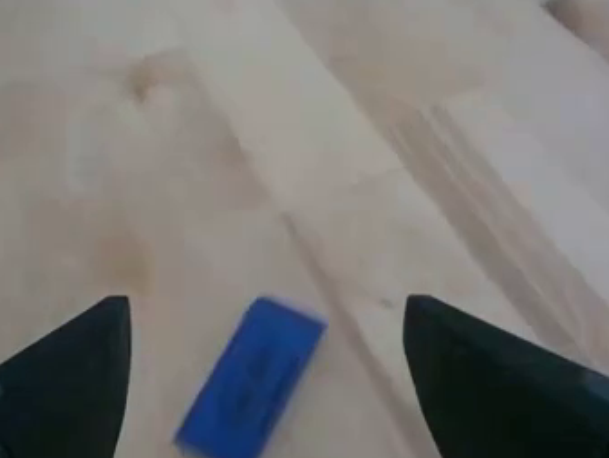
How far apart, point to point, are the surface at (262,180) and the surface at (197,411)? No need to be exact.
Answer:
approx. 8 centimeters
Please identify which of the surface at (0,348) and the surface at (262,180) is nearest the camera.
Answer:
the surface at (0,348)
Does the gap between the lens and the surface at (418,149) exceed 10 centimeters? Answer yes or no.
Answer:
yes
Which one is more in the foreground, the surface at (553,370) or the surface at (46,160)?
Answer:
the surface at (553,370)
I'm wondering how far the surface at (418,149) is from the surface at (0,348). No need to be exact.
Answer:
approx. 15 centimeters
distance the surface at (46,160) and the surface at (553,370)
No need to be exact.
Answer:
approx. 19 centimeters
